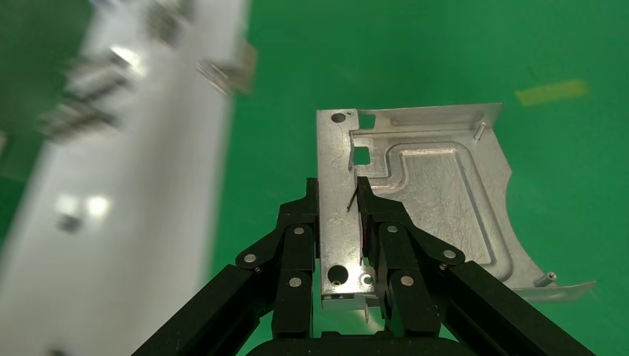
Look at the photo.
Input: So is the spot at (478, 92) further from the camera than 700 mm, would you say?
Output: Nope
